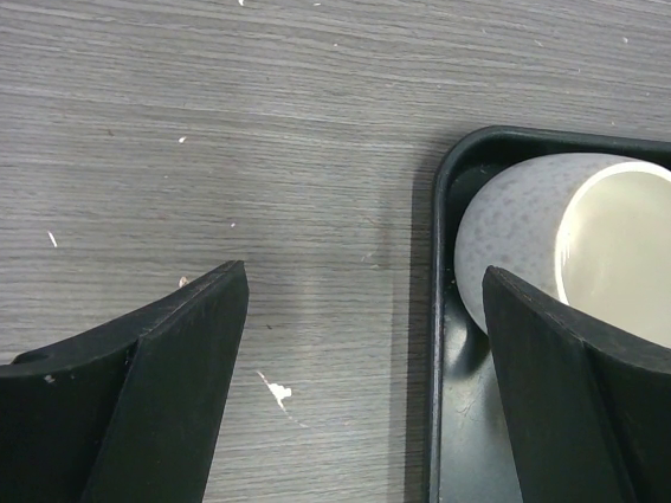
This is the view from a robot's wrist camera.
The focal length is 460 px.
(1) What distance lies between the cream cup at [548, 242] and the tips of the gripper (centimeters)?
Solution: 6.7 cm.
